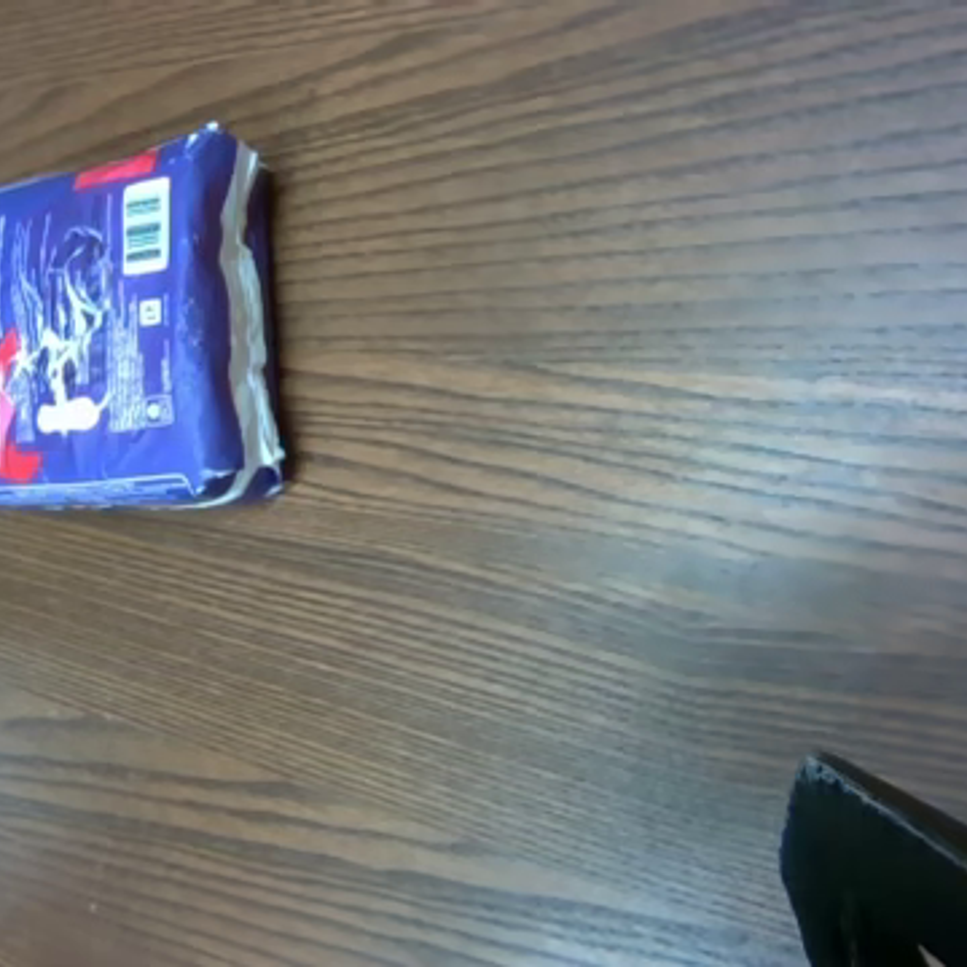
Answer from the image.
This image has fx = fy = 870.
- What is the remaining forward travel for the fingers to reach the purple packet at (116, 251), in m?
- About 0.239 metres along the axis.
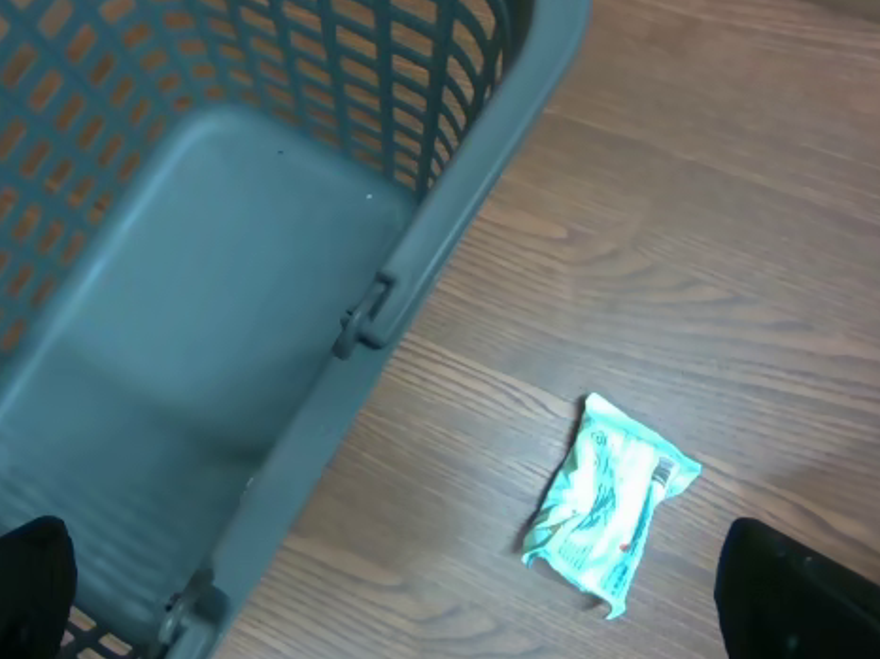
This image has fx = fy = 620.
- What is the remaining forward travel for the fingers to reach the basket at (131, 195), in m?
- About 0.395 metres along the axis.
